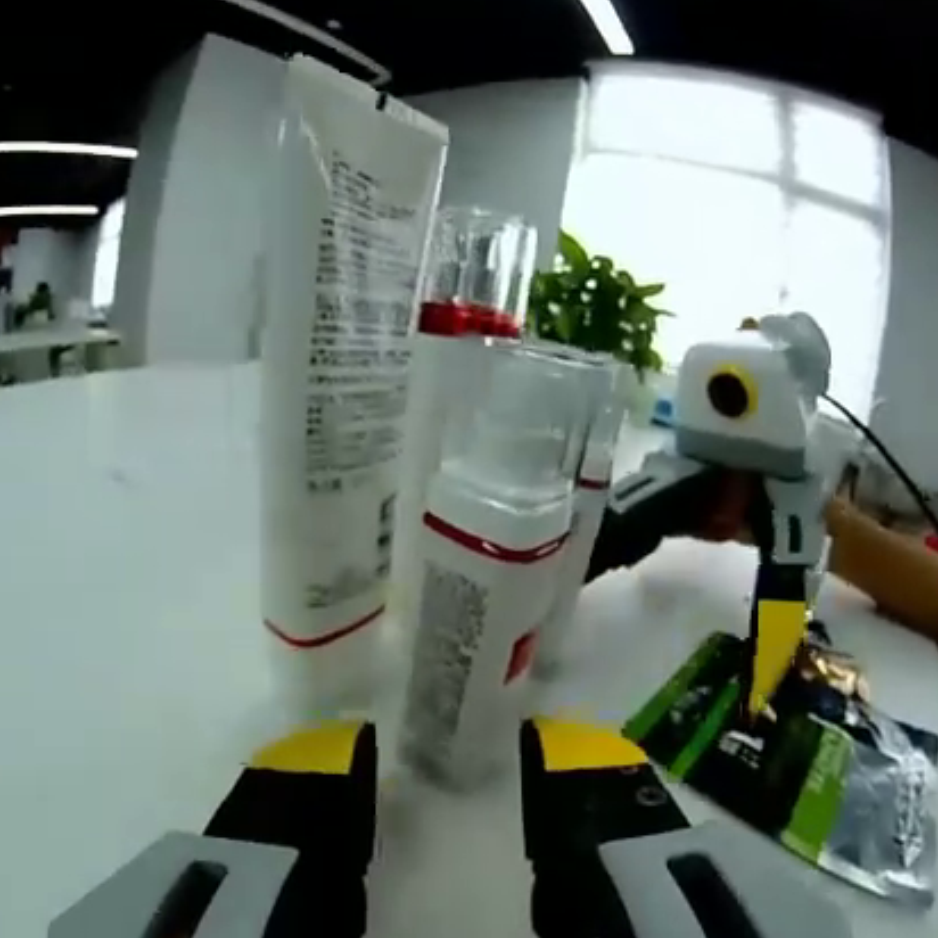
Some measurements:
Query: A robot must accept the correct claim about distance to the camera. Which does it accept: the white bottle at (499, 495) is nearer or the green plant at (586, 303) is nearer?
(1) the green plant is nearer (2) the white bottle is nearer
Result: (2)
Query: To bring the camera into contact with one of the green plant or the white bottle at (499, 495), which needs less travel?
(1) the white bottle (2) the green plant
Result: (1)
